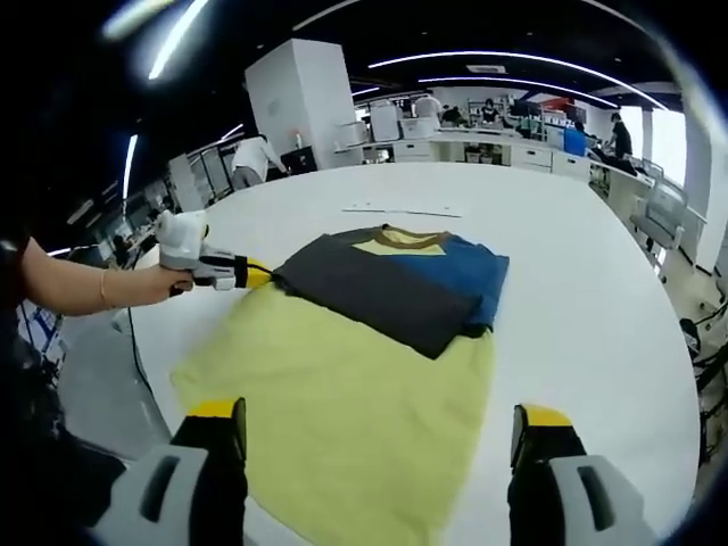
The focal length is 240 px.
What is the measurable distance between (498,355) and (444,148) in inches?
104.75

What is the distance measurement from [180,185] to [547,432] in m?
6.585

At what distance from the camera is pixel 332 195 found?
2.346ft

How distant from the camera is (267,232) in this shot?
0.583 metres

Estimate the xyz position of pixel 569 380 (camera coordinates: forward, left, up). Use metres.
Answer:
(0.157, -0.182, -0.085)

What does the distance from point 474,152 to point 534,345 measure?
4688 mm

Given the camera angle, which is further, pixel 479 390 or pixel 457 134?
pixel 457 134

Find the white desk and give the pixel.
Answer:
(592,262)

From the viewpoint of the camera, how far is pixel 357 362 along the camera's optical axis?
0.745 ft

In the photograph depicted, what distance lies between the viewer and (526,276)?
0.924ft

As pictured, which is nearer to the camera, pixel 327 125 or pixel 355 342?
pixel 355 342

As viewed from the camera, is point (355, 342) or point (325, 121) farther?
point (325, 121)

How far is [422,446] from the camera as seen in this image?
0.153 meters

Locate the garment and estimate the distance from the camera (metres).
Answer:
[398,279], 0.307 metres

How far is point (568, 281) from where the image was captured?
0.254 meters

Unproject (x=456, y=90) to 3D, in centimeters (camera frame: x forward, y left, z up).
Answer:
(385.9, -189.4, 459.7)

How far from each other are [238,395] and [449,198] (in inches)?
22.32

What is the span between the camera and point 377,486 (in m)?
0.134

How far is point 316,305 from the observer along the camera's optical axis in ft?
0.999
